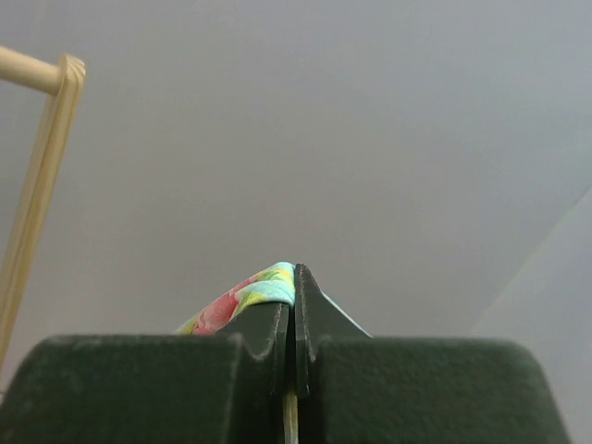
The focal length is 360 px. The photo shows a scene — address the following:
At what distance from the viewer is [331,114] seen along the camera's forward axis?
20.78 inches

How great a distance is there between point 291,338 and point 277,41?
0.49 m

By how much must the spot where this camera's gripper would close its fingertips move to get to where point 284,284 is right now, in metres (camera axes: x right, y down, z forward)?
(-0.002, -0.001, -0.033)

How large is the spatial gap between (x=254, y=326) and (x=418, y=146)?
0.53m

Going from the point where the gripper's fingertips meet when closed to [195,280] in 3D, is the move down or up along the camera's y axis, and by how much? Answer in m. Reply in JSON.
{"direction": "down", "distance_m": 0.073}

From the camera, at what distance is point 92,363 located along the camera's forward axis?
0.03 metres

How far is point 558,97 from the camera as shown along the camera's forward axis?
0.54 meters

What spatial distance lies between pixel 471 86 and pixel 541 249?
31.6cm

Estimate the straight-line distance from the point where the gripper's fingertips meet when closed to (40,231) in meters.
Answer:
0.38

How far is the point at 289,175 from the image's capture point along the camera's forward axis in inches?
21.85

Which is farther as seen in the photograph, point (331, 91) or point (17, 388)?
point (331, 91)

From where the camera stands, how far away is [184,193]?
1.800 ft

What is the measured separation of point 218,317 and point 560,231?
26.82 inches

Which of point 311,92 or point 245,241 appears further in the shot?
point 245,241

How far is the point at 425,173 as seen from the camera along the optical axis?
1.879 ft

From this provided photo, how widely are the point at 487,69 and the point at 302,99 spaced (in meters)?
0.28

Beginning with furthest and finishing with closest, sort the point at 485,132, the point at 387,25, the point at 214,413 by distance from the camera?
the point at 485,132, the point at 387,25, the point at 214,413

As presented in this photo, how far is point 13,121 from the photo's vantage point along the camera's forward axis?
1.581 feet

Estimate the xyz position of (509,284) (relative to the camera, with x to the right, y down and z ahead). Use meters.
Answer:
(0.390, 0.107, 0.659)

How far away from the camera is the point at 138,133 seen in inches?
20.04

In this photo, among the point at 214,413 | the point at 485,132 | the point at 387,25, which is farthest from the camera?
the point at 485,132

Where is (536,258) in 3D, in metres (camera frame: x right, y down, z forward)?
(0.421, 0.057, 0.631)

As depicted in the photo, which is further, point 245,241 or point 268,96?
point 245,241

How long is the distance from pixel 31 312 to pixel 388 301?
2.007 feet

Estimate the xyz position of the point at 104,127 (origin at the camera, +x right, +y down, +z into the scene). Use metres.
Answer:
(-0.266, -0.137, 0.499)

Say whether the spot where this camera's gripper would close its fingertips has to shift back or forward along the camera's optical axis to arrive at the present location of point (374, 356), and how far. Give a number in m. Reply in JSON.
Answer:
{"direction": "back", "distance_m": 0.116}

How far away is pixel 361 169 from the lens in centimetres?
56.2
